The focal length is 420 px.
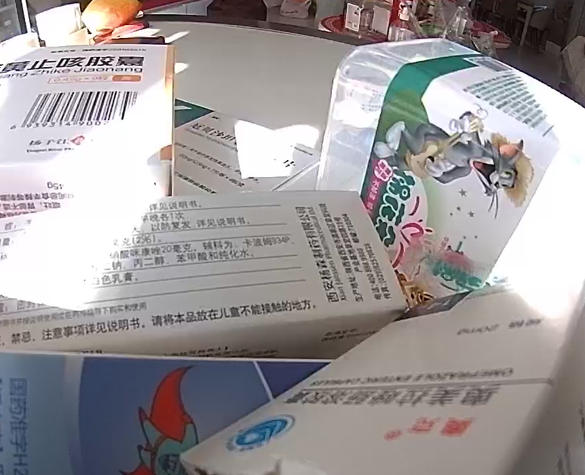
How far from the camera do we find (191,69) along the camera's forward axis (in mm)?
311

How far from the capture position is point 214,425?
61mm

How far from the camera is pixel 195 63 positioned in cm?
32.4

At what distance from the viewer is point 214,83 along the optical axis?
284mm

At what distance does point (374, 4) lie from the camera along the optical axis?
122.7 centimetres

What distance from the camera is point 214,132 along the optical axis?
0.215m

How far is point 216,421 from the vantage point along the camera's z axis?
0.202 feet

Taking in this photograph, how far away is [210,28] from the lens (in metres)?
0.439

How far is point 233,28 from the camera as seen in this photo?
0.443 metres
